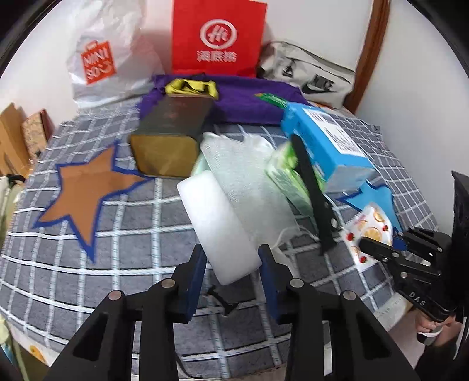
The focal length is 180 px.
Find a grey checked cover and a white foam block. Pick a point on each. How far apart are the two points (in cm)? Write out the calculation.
Grey checked cover: at (122, 263), depth ~ 13.8 cm
White foam block: at (217, 223), depth ~ 12.4 cm
Gap across the image ~ 10.0 cm
Depth gap = 13.8 - 12.4 = 1.4 cm
Straight-line distance = sqrt(gap across the image**2 + depth gap**2) = sqrt(10.0**2 + 1.4**2) = 10.1 cm
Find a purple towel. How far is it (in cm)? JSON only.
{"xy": [249, 99], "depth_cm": 36.5}
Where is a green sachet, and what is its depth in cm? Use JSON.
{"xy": [272, 98], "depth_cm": 37.6}
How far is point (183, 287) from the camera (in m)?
0.076
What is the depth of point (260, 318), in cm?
12.8
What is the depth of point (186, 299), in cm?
7.1
